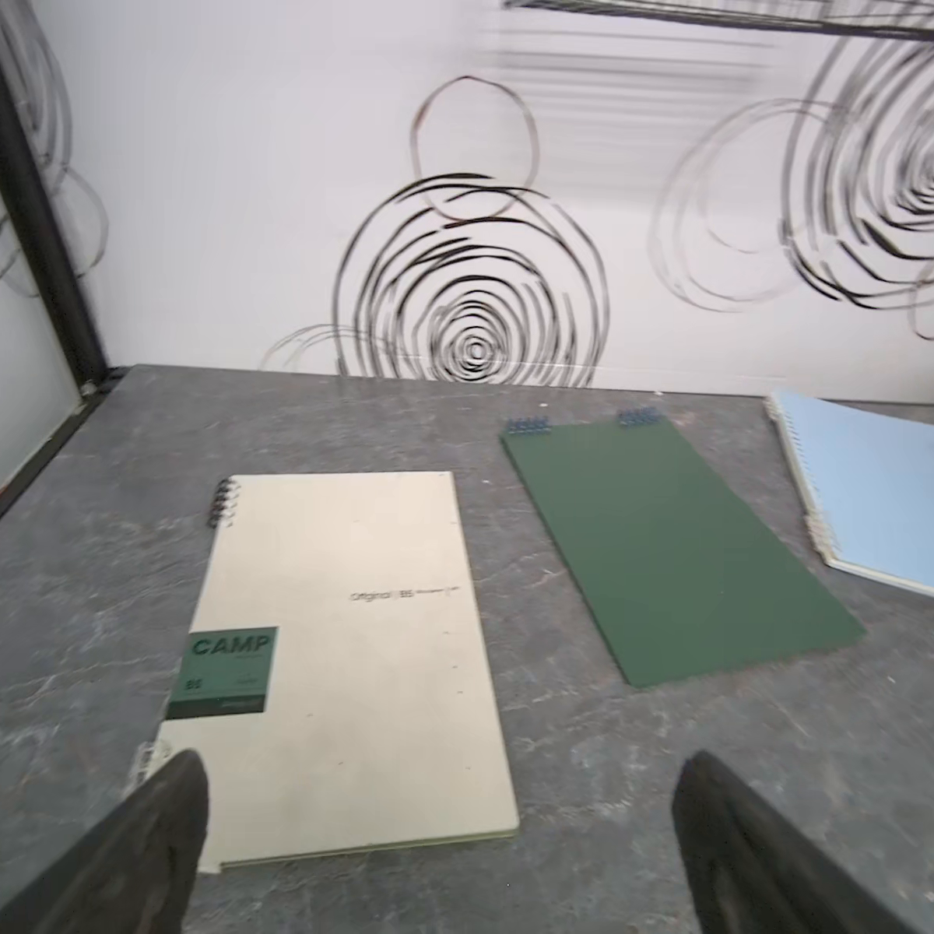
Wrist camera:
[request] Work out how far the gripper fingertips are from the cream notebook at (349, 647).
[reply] 246mm
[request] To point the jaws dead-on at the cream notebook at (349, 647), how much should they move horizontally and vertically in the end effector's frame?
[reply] left: 60mm, down: 152mm
